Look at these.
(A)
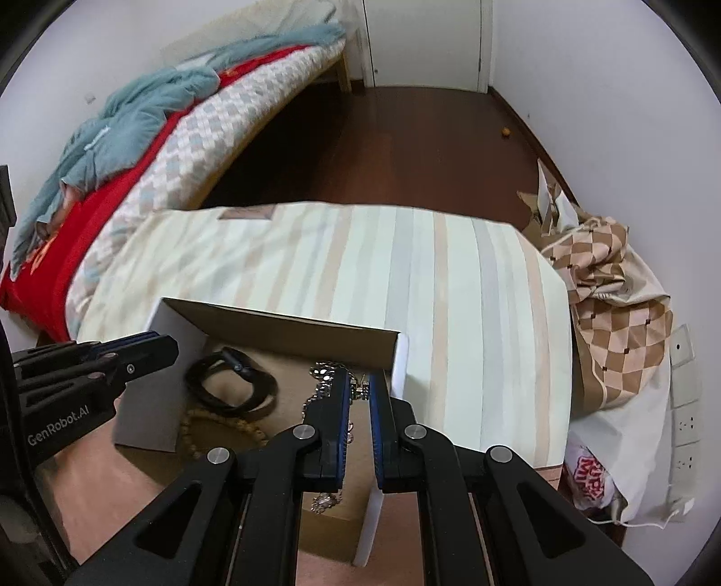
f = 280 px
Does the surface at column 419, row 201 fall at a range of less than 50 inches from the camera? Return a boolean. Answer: true
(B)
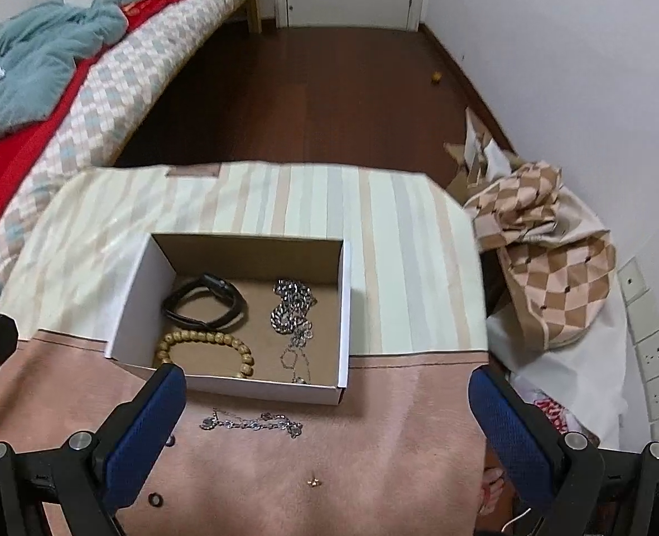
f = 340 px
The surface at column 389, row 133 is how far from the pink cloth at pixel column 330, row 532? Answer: 48.1 inches
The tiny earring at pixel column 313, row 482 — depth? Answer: 9.3 inches
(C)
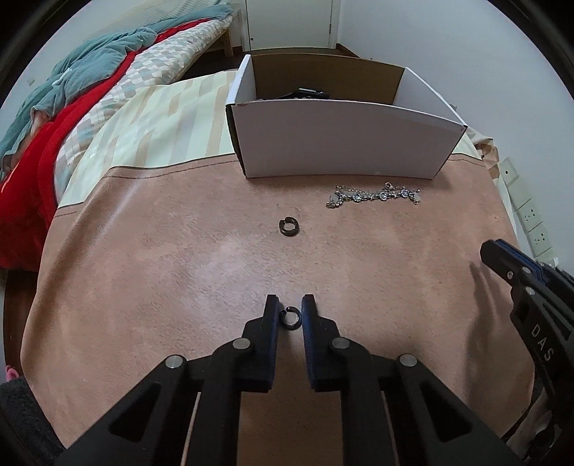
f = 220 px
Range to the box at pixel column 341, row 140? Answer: 5.5 inches
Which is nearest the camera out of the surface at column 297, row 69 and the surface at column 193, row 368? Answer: the surface at column 193, row 368
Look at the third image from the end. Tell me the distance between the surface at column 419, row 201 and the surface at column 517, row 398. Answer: 34.1 inches
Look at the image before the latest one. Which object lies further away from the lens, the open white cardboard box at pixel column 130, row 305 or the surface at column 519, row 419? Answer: the open white cardboard box at pixel column 130, row 305
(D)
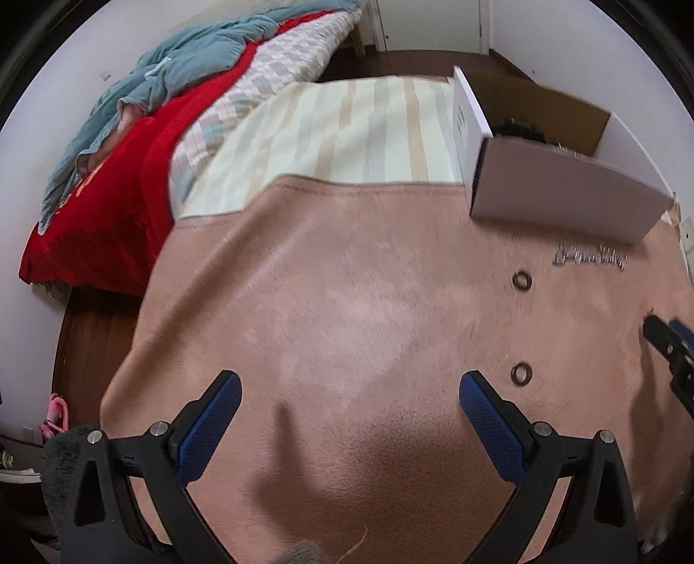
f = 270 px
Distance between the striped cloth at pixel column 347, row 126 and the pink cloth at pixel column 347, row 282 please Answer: 6.8 inches
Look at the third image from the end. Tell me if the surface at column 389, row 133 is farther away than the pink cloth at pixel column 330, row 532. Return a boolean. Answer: true
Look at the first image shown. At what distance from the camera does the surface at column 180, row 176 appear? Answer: 16.4 inches
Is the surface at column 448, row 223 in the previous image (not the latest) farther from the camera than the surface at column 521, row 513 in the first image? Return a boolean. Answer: true
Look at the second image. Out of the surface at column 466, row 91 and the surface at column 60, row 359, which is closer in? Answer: the surface at column 60, row 359
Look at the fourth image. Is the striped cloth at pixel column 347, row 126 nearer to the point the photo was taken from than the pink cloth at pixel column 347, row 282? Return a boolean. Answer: false
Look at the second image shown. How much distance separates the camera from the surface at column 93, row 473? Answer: 2.1 inches
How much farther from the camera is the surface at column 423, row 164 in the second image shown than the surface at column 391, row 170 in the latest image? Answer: 35.4 inches
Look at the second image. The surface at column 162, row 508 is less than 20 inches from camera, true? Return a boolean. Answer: true
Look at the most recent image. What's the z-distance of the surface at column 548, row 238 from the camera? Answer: 6.0 inches
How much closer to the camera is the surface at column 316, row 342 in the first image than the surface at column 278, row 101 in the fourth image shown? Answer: 4.6 inches
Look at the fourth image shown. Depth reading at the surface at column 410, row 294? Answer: 6.1 inches
